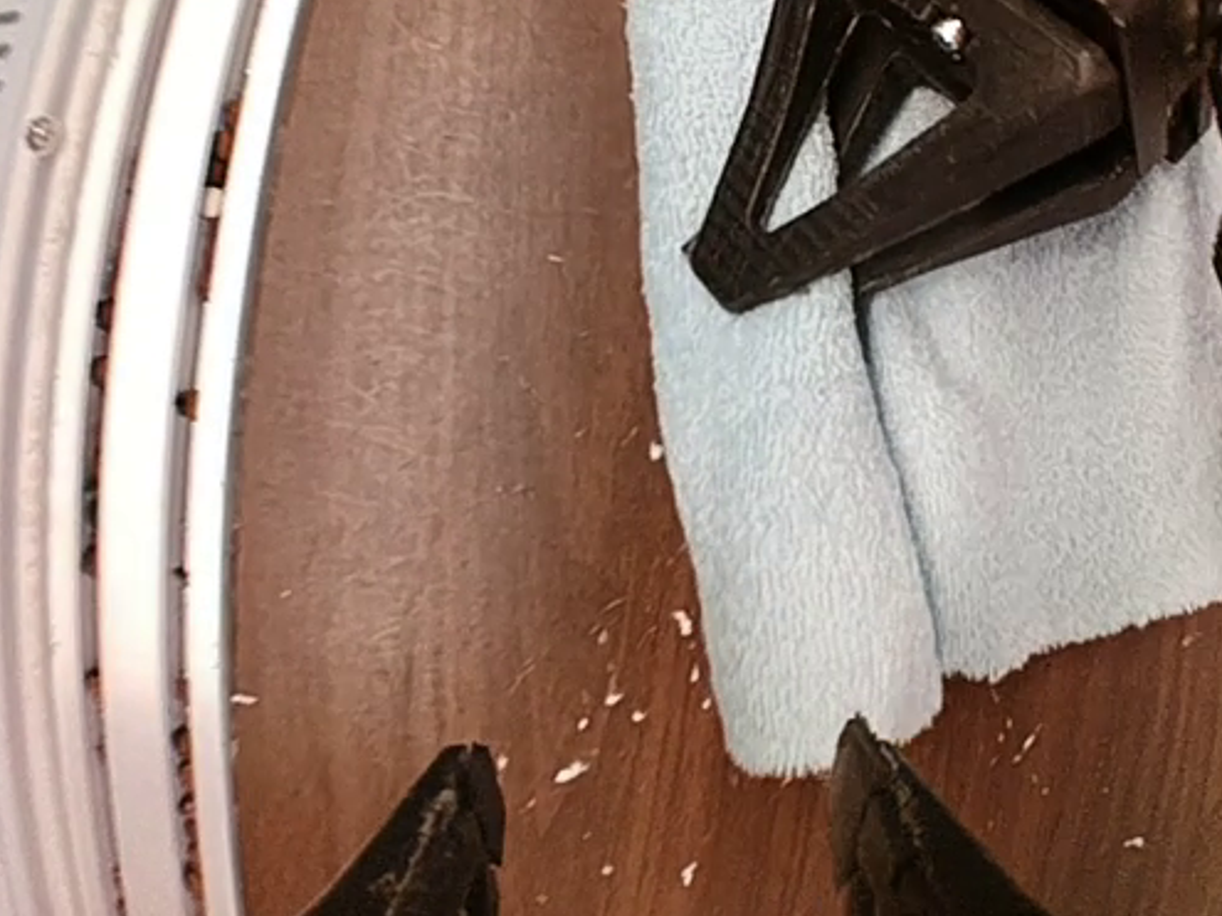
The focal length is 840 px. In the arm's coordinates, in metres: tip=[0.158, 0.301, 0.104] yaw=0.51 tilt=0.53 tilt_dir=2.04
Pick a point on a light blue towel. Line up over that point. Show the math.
Light blue towel: at (1043, 460)
Where the gripper would land: (659, 624)
Gap right in the image ≈ 0.085 m
Gap up in the image ≈ 0.035 m
Image right, in the arm's axes = (cos(yaw), sin(yaw)) = (cos(0.51), sin(0.51)) = (0.873, 0.488)
Image up, in the arm's axes = (-sin(yaw), cos(yaw)) = (-0.488, 0.873)
Move = gap right × image right + gap up × image up = 0.085 × (0.873, 0.488) + 0.035 × (-0.488, 0.873) = (0.057, 0.072) m
Target = tip + move = (0.158, 0.301) + (0.057, 0.072) = (0.215, 0.373) m
Length of the move = √(0.057² + 0.072²) = 0.092 m
Lined up to begin with (within 0.02 m)? 0.092 ≥ 0.02, so no
